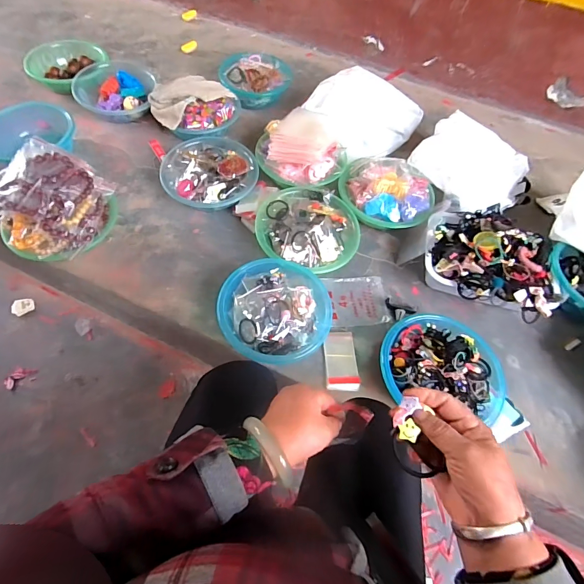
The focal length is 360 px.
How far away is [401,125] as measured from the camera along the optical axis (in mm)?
1121

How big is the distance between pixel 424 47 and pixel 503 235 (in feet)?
2.70

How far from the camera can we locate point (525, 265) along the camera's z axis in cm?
80.0

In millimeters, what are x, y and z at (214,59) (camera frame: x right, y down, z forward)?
(-284, -844, 1268)

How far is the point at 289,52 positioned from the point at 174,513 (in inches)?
61.88

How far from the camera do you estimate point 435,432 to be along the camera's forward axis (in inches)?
14.05

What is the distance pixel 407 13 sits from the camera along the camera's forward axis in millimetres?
1179

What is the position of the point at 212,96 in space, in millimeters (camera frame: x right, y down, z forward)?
(-221, -538, 970)

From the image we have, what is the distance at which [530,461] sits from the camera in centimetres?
72.4

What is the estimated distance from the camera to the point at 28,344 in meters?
0.87

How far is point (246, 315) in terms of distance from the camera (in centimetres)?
71.7

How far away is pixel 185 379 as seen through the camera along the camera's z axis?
34.47 inches

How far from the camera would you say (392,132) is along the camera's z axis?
3.648 feet

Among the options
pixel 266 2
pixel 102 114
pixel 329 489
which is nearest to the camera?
pixel 329 489

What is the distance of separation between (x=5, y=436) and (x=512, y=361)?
1.10 metres

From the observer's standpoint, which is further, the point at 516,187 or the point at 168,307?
the point at 516,187

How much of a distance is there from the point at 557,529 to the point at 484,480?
0.60 m

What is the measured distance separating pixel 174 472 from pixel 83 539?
7.6cm

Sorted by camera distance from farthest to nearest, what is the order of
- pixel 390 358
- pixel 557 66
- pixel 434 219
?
pixel 557 66, pixel 434 219, pixel 390 358

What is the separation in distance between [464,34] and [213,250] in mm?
1091

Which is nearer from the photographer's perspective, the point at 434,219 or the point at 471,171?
the point at 434,219

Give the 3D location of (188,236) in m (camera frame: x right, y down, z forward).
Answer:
(-0.252, -0.135, 0.857)

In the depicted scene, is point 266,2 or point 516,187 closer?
point 516,187
